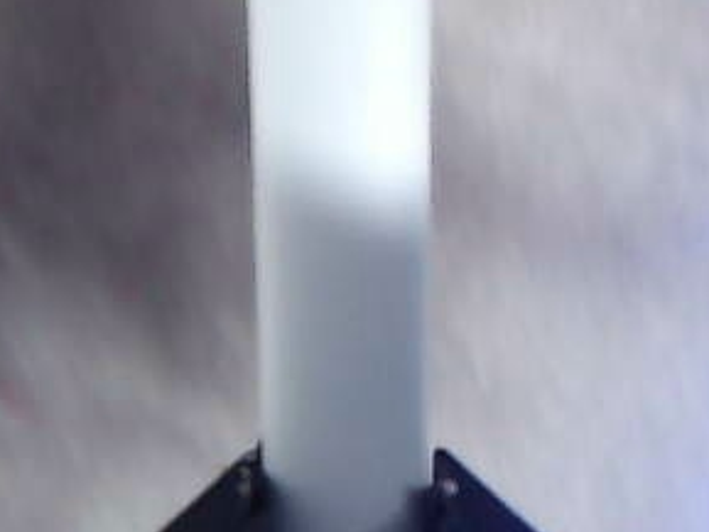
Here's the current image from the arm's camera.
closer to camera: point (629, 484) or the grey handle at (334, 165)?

The grey handle at (334, 165)

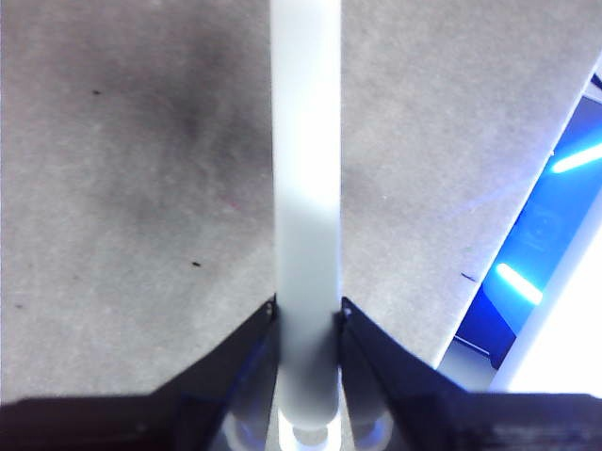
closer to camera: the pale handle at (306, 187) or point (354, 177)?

The pale handle at (306, 187)

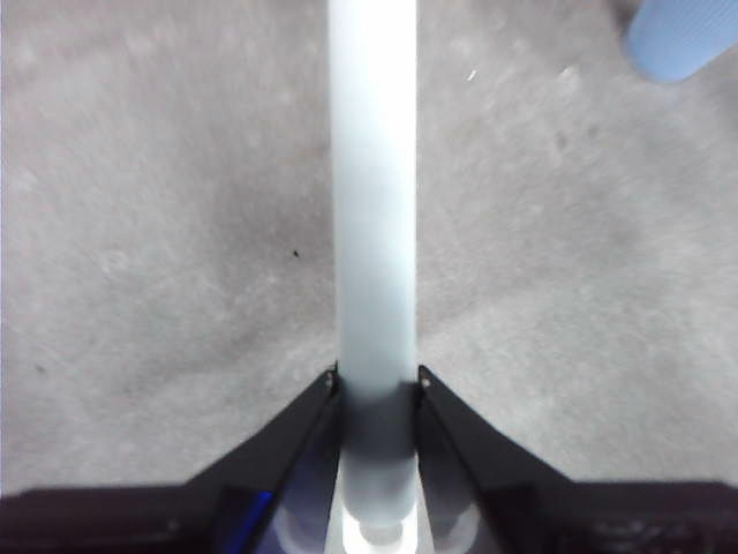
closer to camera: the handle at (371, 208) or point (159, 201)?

The handle at (371, 208)

